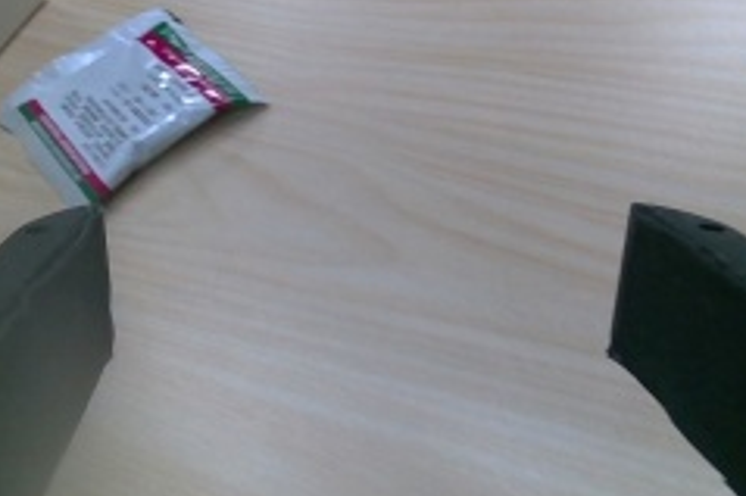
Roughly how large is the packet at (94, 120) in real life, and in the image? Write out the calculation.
Physical size ≈ 7.3 cm
Edge pixels: (33, 159), (208, 50)
Apparent size = sqrt((208 - 33)^2 + (159 - 50)^2) = 206 px
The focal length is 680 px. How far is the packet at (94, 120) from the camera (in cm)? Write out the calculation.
Distance = focal length * physical size / apparent size = 680 * 7.3 / 206 = 24.1 cm
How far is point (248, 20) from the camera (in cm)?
26.6
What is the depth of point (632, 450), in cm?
15.9
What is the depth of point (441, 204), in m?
0.20
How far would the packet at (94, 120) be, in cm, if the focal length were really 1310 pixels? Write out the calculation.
Distance = focal length * physical size / apparent size = 1310 * 7.3 / 206 = 46.4 cm
